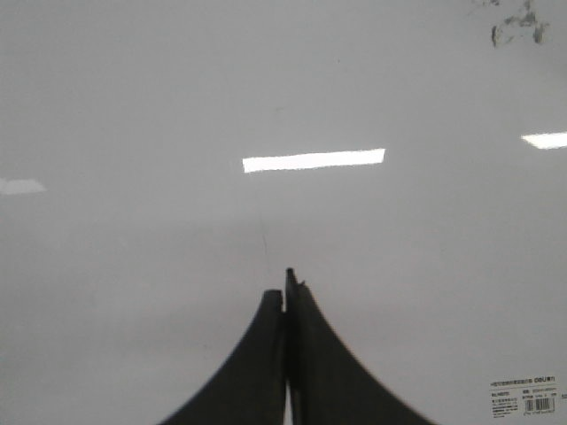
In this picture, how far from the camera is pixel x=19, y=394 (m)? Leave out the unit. 0.329
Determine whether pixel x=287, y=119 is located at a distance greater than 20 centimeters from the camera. Yes
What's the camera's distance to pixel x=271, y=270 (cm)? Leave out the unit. 32.1
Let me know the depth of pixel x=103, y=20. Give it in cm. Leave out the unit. 31.7
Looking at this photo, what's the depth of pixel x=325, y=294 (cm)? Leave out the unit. 32.2
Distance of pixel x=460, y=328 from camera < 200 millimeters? No
